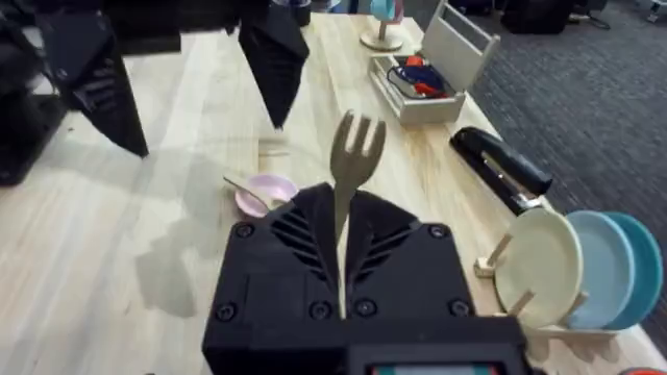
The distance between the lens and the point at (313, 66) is 78.5 cm.
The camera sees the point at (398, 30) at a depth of 95.9 cm.
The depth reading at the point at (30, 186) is 46.5 cm.
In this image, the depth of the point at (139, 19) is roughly 28.5 cm.
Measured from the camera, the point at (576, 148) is 216.7 cm away.
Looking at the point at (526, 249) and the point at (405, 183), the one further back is the point at (405, 183).
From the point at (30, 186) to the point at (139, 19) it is 31.7 cm.
